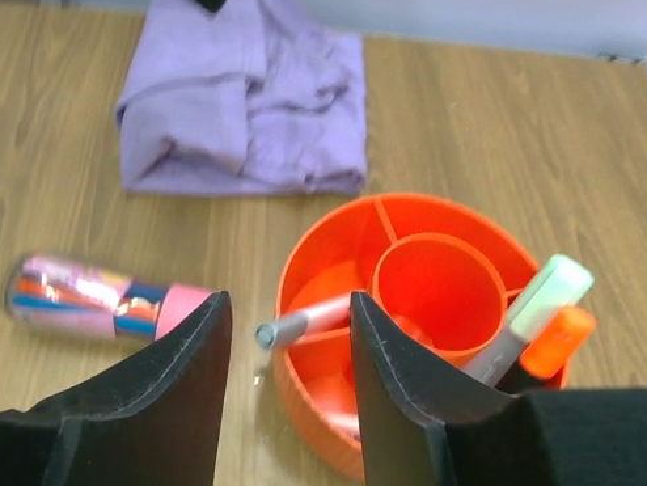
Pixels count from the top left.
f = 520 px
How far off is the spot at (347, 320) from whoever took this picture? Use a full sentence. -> The estimated depth of the spot at (347, 320) from the camera is 258 mm.
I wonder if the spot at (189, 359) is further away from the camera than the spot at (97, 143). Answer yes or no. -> No.
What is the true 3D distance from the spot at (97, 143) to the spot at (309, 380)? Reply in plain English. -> Straight-line distance, the spot at (97, 143) to the spot at (309, 380): 262 mm.
